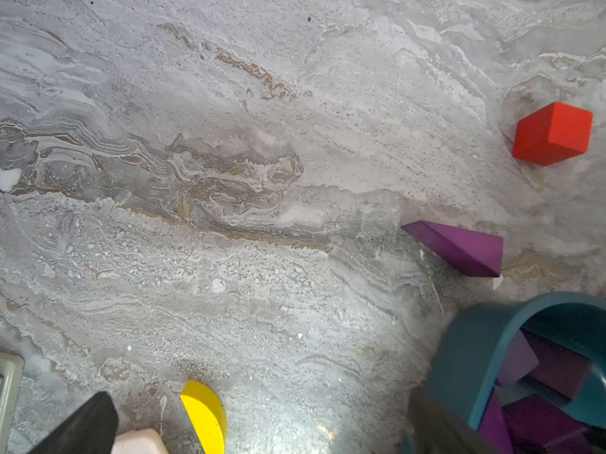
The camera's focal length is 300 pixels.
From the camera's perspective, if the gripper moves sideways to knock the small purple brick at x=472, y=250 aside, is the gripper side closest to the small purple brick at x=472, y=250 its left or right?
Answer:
right
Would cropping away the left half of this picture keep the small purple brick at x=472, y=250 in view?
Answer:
yes
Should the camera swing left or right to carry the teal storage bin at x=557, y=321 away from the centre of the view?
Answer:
left
